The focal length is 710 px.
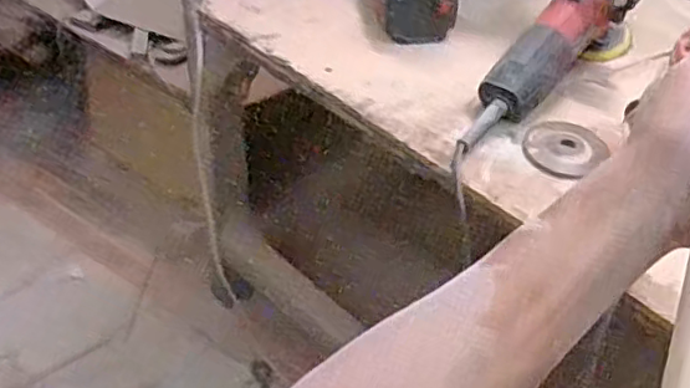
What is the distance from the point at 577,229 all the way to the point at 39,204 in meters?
1.626

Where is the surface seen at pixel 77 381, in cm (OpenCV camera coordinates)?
(-44.7, 31.4, 128.6)

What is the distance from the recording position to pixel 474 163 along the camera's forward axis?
0.675 metres

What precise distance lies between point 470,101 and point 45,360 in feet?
3.573

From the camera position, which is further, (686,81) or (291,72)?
(291,72)

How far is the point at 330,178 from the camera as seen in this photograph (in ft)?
4.097

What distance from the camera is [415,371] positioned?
320mm

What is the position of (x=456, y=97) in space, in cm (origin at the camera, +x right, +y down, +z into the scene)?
(12.2, -10.5, 75.7)

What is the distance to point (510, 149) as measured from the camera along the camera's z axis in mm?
693

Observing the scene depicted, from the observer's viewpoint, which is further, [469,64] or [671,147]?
[469,64]

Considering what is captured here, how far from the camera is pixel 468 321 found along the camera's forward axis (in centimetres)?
33.0

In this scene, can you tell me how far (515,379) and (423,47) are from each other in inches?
22.37

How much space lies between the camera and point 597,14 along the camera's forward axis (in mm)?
758

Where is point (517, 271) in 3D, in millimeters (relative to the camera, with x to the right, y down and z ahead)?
(84, 38, 340)

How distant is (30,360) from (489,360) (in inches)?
52.27

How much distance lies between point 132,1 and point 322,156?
1.959ft

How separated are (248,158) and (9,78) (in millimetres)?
796

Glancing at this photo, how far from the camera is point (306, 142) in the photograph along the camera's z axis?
123.2 cm

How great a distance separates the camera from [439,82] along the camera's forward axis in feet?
2.553

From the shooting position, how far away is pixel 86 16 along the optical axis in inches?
59.38

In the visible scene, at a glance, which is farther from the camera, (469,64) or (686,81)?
(469,64)
